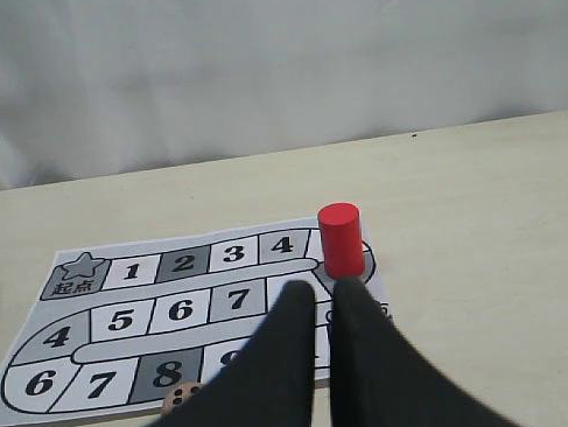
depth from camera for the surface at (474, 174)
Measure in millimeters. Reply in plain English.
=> The surface at (474, 174) is at a depth of 595 millimeters.
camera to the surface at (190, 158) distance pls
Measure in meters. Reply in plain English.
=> The surface at (190, 158) sits 0.728 meters from the camera.
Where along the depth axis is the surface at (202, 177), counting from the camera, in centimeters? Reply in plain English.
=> Seen from the camera, the surface at (202, 177) lies at a depth of 68.2 centimeters.
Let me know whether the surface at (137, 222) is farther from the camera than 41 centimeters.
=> yes
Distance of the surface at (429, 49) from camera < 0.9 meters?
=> yes
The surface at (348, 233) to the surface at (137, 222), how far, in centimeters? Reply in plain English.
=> The distance separating the surface at (348, 233) and the surface at (137, 222) is roughly 26.3 centimeters.
